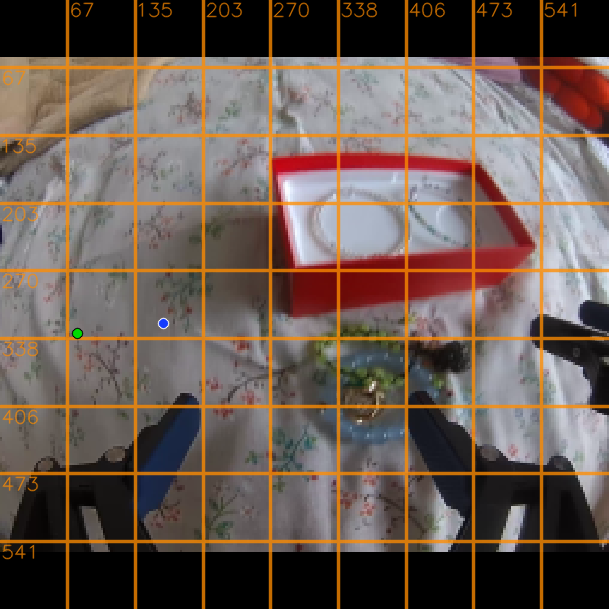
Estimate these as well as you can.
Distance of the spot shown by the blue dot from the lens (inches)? 6.8 inches.
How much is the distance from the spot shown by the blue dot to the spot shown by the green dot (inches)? 3.7 inches.
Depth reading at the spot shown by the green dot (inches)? 6.8 inches.
